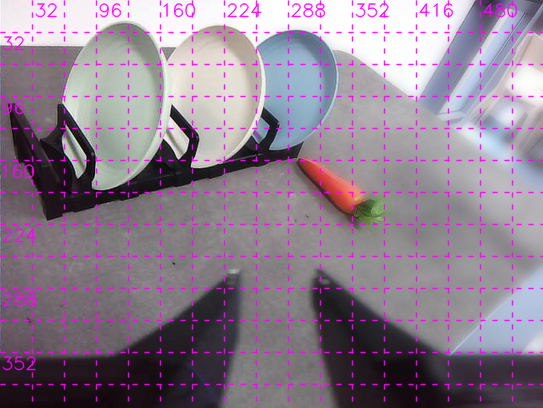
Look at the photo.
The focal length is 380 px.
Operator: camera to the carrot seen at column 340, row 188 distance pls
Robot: 0.601 meters
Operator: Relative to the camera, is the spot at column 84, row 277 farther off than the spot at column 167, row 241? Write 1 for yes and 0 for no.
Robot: 0
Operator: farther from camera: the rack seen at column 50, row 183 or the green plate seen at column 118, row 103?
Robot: the green plate
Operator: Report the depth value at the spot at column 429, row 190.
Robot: 0.737 meters
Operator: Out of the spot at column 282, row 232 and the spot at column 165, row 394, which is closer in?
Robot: the spot at column 165, row 394
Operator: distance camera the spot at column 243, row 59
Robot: 0.530 meters
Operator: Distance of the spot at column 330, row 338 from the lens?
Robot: 0.125 meters
